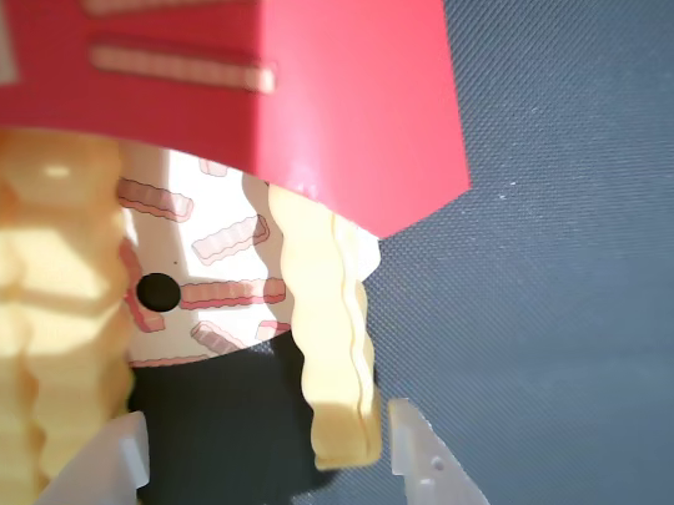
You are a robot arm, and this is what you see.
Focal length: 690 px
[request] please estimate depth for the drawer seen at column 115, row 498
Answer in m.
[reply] drawer not visible
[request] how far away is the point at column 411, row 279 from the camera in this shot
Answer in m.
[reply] 0.132 m
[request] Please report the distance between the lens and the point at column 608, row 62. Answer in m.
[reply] 0.119 m
